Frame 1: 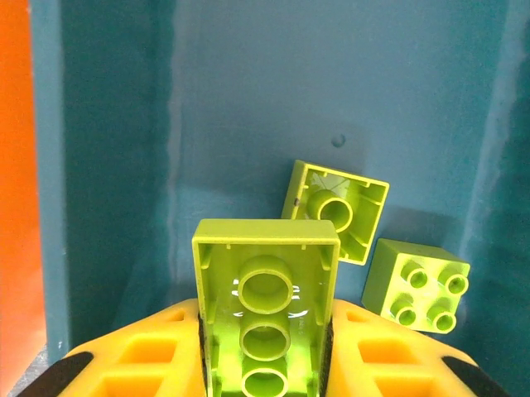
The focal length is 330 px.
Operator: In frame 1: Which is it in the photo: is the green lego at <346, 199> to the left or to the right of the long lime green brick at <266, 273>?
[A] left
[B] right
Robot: [B]
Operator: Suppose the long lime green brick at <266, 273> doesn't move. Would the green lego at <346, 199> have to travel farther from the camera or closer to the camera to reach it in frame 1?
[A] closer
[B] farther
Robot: [A]
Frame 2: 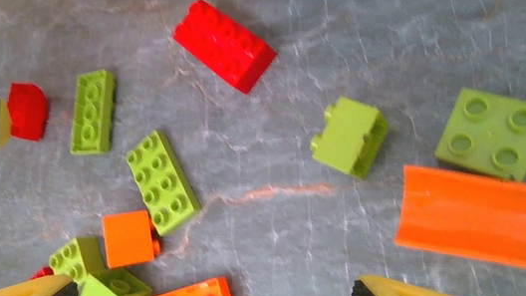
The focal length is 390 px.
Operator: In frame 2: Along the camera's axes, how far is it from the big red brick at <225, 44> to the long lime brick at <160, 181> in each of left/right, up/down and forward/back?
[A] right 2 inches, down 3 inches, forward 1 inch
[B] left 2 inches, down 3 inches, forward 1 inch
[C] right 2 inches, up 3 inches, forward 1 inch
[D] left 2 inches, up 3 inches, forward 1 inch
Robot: [B]
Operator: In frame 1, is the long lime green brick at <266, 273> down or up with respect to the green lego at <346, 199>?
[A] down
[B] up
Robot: [A]
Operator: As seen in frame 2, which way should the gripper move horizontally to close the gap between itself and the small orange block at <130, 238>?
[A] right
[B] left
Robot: [B]
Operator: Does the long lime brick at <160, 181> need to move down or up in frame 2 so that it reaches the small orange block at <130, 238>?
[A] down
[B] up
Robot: [A]
